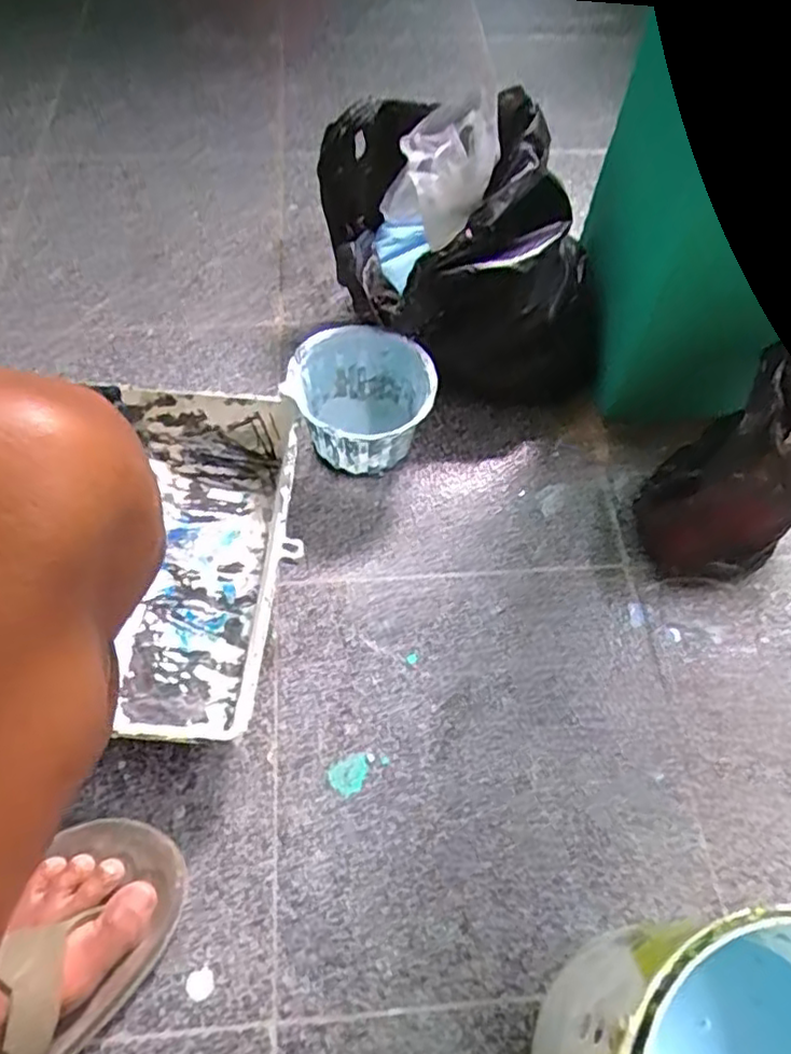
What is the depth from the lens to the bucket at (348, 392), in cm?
63.2
